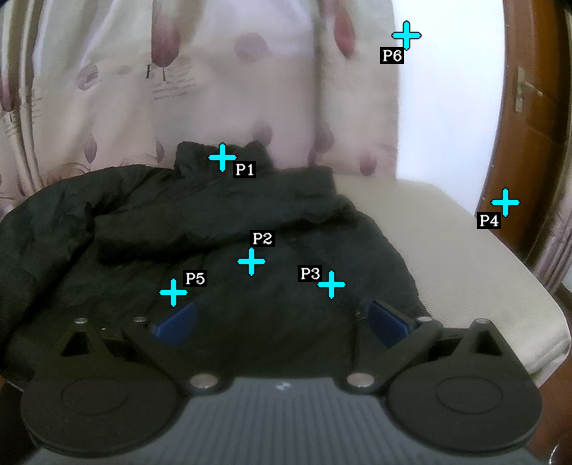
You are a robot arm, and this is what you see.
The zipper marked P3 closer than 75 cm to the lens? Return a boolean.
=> true
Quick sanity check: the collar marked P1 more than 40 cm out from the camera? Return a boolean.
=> true
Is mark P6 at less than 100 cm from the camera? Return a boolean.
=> true
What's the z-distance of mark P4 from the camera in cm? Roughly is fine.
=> ~78 cm
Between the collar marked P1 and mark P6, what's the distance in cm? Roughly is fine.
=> ~60 cm
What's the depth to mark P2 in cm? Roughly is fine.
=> ~33 cm
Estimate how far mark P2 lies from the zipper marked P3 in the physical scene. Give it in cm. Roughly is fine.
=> ~10 cm
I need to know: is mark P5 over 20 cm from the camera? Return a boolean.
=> true
